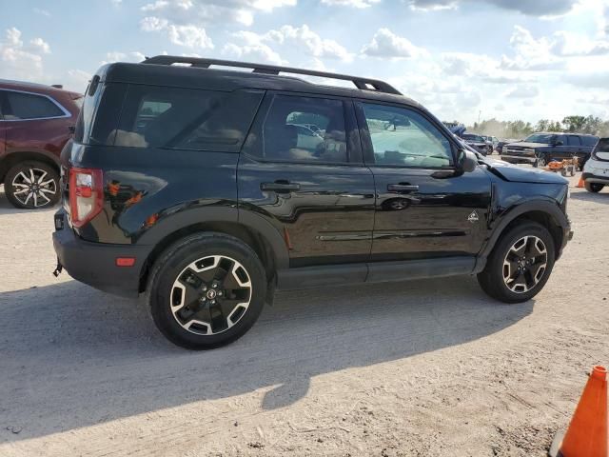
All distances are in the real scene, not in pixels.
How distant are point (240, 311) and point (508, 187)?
263 centimetres

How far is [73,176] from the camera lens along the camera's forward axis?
329 cm

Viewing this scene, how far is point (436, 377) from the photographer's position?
11.2 feet

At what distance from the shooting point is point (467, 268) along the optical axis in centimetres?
451

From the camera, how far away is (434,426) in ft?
9.46

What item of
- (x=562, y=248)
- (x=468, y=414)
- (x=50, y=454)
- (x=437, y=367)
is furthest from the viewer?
(x=562, y=248)

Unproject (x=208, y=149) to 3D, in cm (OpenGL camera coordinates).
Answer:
(-65, 53, -349)

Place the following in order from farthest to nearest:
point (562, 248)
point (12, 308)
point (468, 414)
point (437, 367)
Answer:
point (562, 248), point (12, 308), point (437, 367), point (468, 414)

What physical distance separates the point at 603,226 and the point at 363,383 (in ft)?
24.7

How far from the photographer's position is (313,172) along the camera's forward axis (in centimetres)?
374

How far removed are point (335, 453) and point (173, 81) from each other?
2503 millimetres

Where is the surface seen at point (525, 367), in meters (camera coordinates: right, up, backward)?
(1.55, -0.98, -3.61)

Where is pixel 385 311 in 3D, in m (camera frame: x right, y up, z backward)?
(0.72, -0.74, -4.55)

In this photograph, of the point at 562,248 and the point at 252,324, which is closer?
the point at 252,324

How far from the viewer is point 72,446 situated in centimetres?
258

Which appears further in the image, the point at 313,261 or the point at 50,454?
the point at 313,261

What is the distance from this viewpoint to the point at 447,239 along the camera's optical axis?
14.3 feet

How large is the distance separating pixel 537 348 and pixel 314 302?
6.15ft

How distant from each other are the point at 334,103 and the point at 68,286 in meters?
2.95

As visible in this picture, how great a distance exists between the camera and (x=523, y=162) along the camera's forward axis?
2175cm

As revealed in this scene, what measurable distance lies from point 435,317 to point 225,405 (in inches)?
86.0

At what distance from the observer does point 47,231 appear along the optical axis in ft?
22.0

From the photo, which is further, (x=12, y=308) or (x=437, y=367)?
(x=12, y=308)
